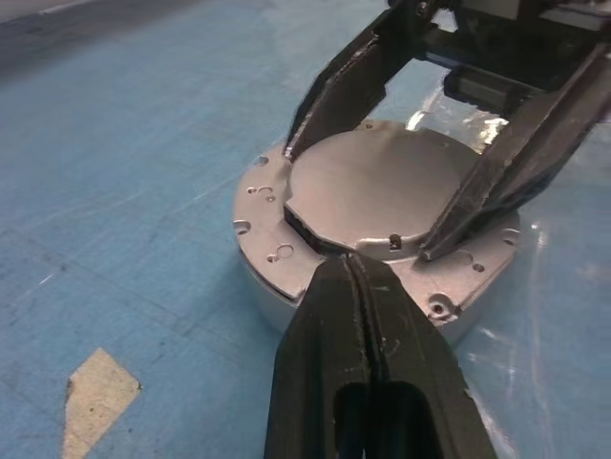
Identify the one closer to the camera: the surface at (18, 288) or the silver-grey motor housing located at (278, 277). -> The silver-grey motor housing located at (278, 277).
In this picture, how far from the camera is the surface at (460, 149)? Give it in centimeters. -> 12.5 cm.
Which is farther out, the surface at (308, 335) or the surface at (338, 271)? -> The surface at (338, 271).
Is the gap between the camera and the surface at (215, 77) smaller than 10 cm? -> No.
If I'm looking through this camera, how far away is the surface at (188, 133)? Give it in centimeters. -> 22.9 cm.
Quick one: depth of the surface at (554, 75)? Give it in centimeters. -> 11.9 cm.
